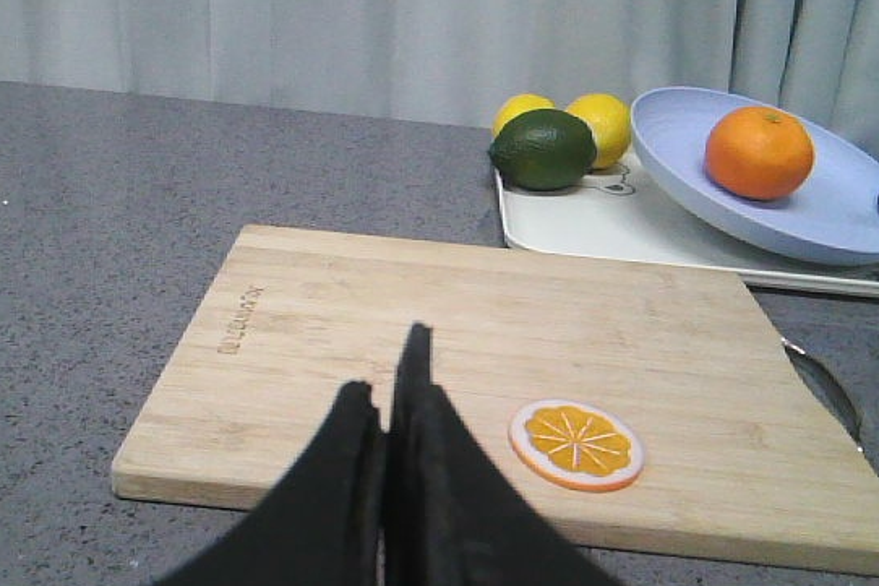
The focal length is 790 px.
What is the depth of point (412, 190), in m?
0.669
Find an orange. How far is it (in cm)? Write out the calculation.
Location: (758, 148)
Opposite edges: (759, 106), (759, 198)
Span in the image = 198 − 106 = 92 px
Actual span ≈ 7.2 cm
Depth = focal length × actual span / span in the image = 790 × 7.2 / 92 = 61.8 cm
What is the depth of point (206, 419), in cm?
35.7
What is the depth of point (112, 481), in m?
0.329
